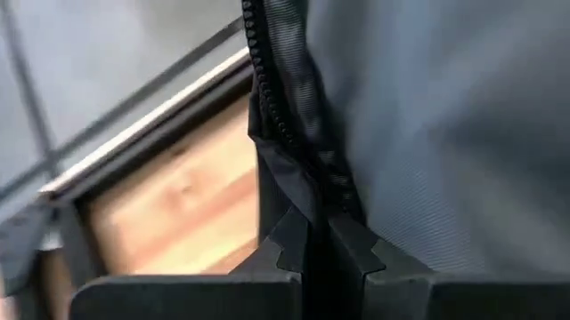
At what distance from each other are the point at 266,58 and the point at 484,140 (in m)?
0.074

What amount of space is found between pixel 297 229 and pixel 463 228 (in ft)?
0.173

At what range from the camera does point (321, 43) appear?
0.099 metres

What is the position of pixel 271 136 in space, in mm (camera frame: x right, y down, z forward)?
(-6, -9, 99)

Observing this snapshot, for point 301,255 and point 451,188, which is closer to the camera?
point 301,255

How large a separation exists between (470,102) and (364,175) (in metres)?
0.040

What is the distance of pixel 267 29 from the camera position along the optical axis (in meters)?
0.095

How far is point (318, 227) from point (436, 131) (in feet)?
0.159

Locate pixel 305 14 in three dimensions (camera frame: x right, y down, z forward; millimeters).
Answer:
(6, -50, 96)

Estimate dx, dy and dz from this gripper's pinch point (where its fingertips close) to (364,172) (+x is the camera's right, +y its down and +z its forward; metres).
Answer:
(0.018, -0.016, -0.006)

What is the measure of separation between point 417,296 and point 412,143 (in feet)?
0.211

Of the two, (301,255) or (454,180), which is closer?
(301,255)

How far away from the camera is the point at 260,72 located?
0.095 m

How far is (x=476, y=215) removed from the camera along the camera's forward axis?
0.292 ft

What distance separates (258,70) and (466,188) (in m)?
0.076

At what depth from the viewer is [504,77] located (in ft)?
0.278

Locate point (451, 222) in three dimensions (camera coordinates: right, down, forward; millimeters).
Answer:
(51, 19, 90)

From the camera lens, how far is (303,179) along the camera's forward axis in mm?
90

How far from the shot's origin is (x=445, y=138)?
9.1cm

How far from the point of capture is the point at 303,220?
0.086m

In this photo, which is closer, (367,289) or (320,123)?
(367,289)

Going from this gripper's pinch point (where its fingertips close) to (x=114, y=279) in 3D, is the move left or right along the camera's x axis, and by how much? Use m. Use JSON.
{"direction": "left", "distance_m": 0.031}

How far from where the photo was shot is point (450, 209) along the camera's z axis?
9.0 centimetres

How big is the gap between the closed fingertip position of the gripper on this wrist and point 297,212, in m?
0.018
